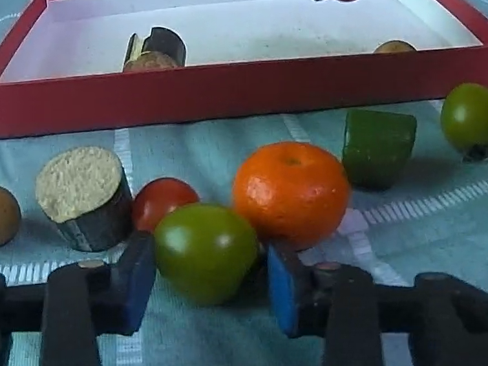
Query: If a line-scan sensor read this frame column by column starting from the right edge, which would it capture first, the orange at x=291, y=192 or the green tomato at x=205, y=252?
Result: the orange
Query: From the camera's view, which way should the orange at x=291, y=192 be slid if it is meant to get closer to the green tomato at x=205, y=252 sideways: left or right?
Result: left
